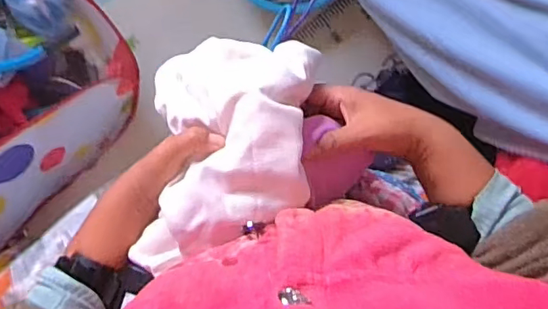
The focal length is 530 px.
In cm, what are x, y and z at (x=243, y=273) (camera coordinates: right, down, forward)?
(-2.2, 8.5, 37.6)

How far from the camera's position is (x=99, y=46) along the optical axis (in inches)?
52.61

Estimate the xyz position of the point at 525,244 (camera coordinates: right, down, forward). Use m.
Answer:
(0.223, 0.080, 0.468)

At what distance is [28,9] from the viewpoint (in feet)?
3.764

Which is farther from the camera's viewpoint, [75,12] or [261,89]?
[75,12]

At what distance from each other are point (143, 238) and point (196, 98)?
13.8cm

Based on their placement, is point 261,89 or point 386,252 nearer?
point 386,252

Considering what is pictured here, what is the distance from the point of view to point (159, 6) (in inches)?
59.55

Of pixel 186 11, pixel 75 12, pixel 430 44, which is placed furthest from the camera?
pixel 186 11

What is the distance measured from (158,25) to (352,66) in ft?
1.912

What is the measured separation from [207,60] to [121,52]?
787mm

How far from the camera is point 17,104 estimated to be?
1.306 metres

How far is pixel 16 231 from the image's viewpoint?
1.421 meters

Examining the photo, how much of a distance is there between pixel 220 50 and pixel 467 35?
2.182ft

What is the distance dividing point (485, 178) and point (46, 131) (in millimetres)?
1086

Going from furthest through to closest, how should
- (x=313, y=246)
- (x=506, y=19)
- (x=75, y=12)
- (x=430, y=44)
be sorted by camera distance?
(x=75, y=12), (x=430, y=44), (x=506, y=19), (x=313, y=246)

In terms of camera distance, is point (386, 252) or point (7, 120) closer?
point (386, 252)

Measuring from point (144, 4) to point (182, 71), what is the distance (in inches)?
43.36

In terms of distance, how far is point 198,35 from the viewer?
1508 mm

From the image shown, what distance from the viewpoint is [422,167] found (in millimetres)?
506

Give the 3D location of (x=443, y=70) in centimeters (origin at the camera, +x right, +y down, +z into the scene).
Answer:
(34.7, -17.2, 108.2)

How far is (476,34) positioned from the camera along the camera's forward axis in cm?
98.5

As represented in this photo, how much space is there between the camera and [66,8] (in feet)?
3.959
